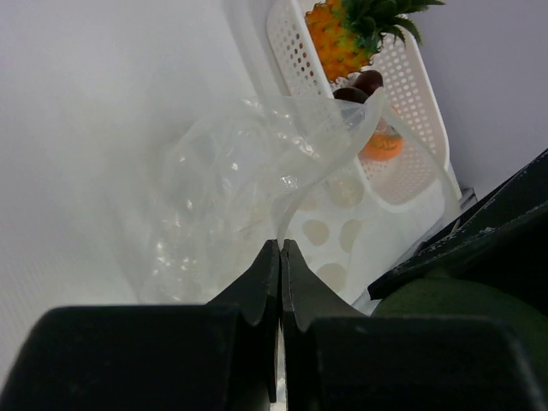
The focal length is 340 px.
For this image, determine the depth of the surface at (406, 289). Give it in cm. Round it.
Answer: 12 centimetres or so.
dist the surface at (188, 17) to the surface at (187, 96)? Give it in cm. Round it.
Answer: That's roughly 10 centimetres.
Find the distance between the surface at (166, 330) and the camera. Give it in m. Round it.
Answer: It's about 0.03 metres away.
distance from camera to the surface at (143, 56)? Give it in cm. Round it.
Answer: It's roughly 35 centimetres from the lens.
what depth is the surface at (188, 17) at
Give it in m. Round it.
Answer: Close to 0.39 metres.
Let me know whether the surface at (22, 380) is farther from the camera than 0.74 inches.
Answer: Yes.
